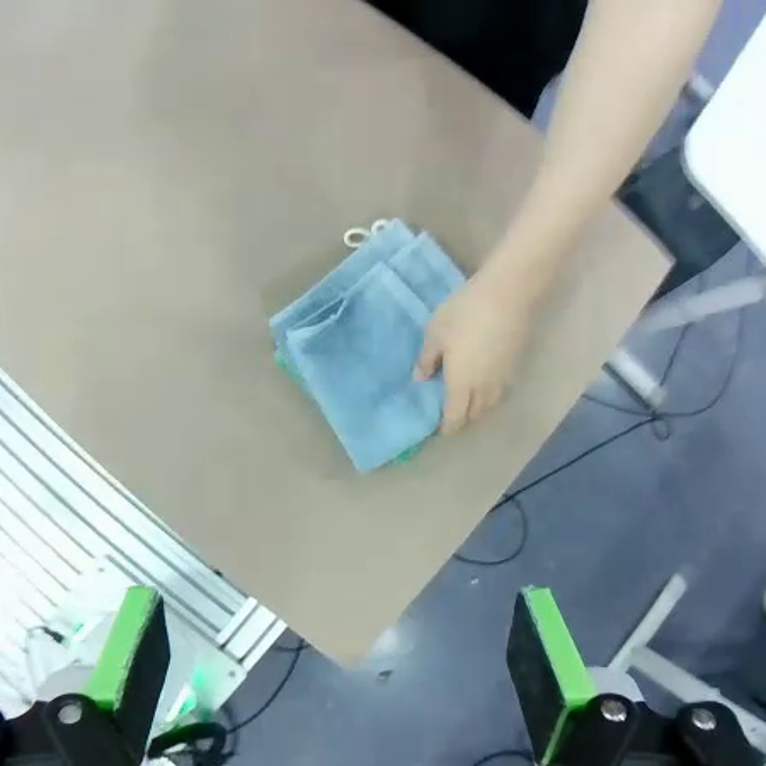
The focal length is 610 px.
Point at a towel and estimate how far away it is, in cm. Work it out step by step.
Location: (351, 336)
Opposite edges: (335, 270), (440, 414)
Apparent span = sqrt((440 - 335)^2 + (414 - 270)^2) = 178 px
Actual span ≈ 17.5 cm
Depth = focal length * actual span / apparent span = 610 * 17.5 / 178 = 60.0 cm
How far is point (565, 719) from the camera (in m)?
0.094
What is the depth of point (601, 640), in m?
1.569
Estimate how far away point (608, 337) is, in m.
0.643
